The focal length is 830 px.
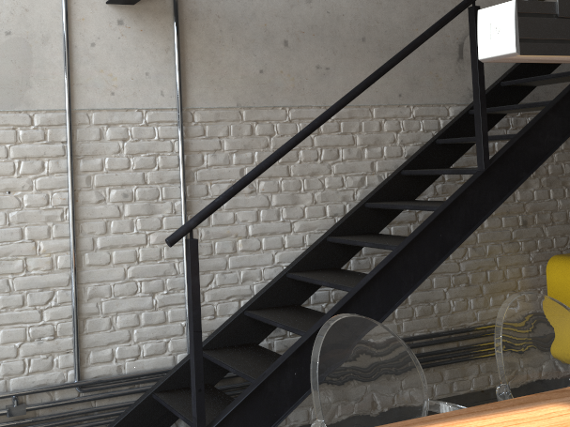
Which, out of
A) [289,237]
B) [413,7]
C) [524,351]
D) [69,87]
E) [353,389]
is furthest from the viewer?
[413,7]

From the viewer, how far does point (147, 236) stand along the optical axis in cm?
421

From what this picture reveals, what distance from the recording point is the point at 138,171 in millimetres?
4176

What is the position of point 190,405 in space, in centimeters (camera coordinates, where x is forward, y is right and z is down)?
(378, -42, 84)

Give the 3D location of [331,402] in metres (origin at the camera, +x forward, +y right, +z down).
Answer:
(2.46, 0.13, 0.53)

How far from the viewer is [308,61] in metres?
4.58

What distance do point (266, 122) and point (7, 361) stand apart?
1768mm

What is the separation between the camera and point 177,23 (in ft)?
13.7

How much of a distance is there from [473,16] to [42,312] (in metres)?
2.50

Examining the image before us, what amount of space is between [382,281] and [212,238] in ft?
3.38

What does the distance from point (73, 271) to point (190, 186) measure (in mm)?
727

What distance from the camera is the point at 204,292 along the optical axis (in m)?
4.36

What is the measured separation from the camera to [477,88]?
3.95 m

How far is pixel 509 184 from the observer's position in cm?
405

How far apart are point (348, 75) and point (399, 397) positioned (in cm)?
251

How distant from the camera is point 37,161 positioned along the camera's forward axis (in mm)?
3950

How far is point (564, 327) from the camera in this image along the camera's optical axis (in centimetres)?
285

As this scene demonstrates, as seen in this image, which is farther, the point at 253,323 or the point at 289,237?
the point at 289,237

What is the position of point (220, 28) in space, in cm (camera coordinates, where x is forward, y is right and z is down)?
(433, -34, -98)

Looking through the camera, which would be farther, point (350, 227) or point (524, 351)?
point (350, 227)

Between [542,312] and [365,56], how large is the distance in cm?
227

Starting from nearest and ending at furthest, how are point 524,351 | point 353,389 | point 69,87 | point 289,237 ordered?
point 353,389 < point 524,351 < point 69,87 < point 289,237

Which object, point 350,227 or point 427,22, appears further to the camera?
point 427,22
